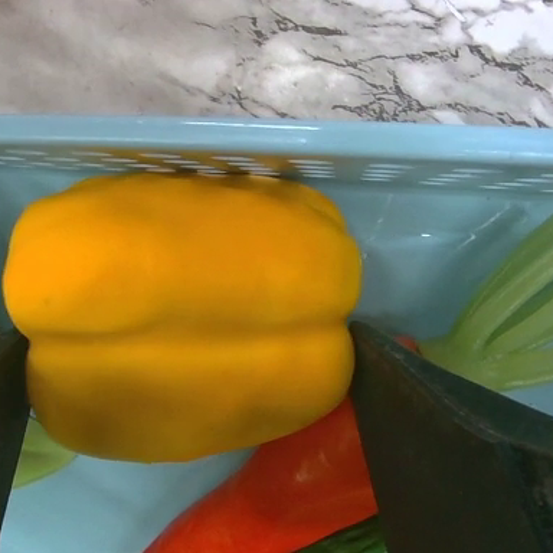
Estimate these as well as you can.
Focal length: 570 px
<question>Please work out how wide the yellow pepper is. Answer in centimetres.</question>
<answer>7.4</answer>
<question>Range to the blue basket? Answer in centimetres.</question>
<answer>16.5</answer>
